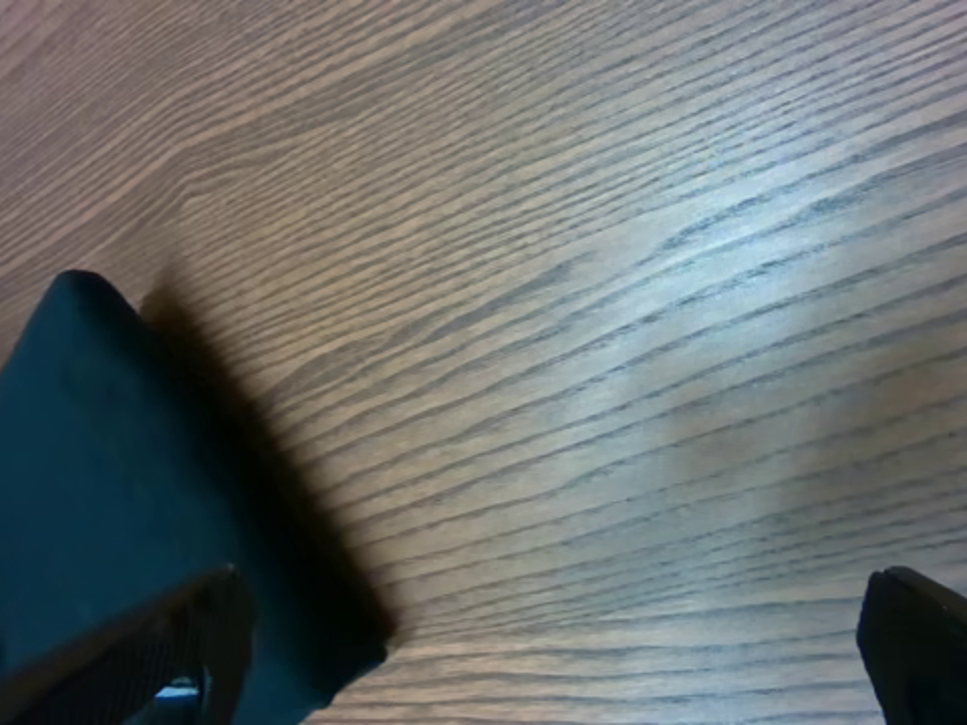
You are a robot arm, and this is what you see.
- Compute the distance from the fingertips to the dark fabric at <93, 482>. In cm, please. Number only.
= 25.5
